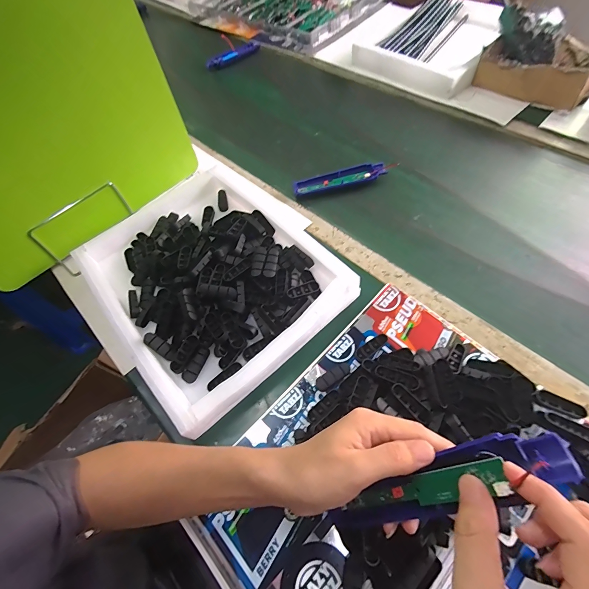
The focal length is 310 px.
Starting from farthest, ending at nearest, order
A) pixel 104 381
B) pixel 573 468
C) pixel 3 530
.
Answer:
pixel 104 381 → pixel 3 530 → pixel 573 468

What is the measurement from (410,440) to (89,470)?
0.296m

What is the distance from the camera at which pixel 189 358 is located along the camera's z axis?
0.395m

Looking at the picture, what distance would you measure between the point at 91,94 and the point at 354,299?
1.295 feet

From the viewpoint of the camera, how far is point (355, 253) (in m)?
0.498

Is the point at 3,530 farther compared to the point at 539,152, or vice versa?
the point at 539,152

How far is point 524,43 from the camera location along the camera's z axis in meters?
0.653

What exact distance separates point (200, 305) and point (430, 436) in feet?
1.014

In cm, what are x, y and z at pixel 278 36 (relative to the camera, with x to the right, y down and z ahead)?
(-4.8, -78.2, 94.8)

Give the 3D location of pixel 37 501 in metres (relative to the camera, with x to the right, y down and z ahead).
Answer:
(-0.216, 0.173, 0.262)

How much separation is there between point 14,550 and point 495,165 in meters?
0.814

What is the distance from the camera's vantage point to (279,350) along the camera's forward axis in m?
0.378

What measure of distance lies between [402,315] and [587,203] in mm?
395

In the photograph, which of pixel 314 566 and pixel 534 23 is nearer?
pixel 314 566

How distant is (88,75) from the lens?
0.310 meters

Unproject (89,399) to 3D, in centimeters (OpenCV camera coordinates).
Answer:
(-62.9, 32.3, 95.9)

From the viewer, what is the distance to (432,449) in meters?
0.227

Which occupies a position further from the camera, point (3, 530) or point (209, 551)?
point (209, 551)

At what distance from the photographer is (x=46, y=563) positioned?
0.257 meters

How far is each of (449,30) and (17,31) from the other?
1023mm

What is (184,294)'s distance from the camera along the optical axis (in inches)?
16.25

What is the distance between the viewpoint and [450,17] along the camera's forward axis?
32.74 inches

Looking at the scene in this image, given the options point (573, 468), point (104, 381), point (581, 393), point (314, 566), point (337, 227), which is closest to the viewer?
point (573, 468)
